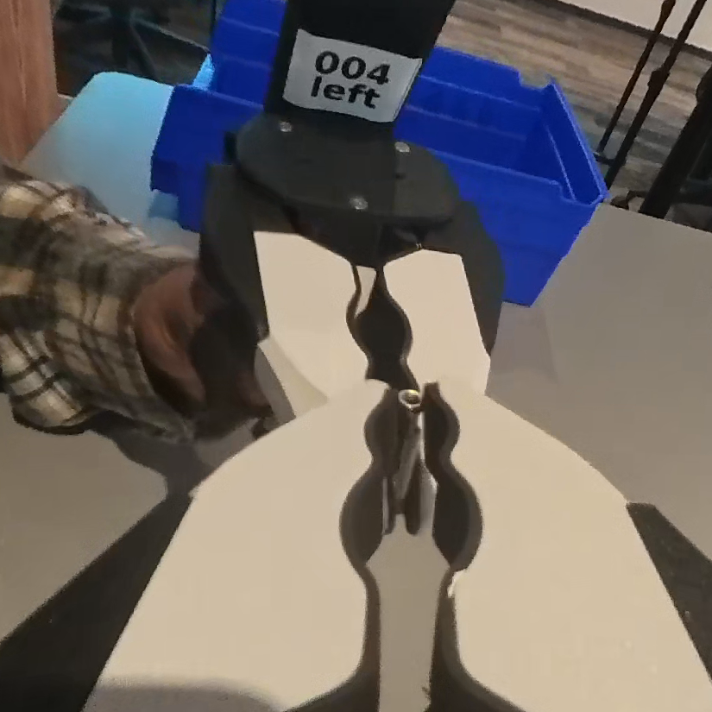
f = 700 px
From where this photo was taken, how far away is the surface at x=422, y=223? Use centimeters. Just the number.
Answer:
22.2
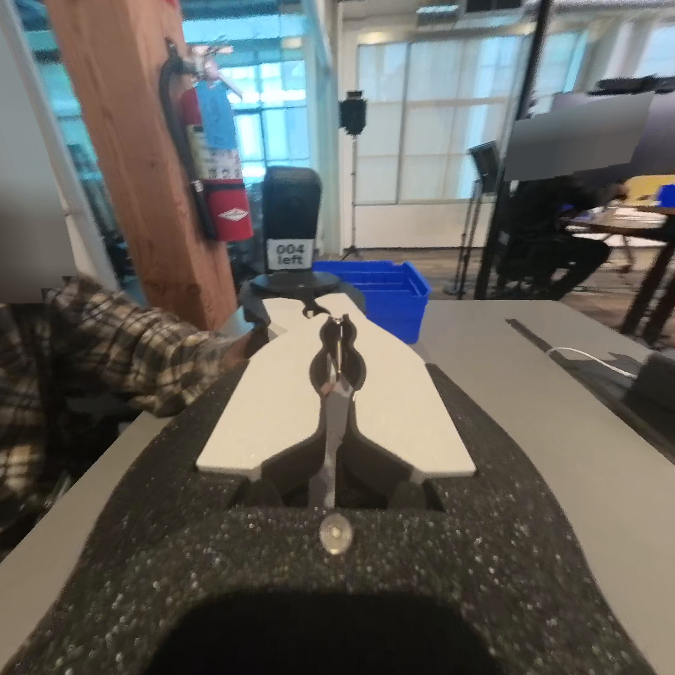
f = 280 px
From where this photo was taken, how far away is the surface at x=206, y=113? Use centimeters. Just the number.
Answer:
57.4
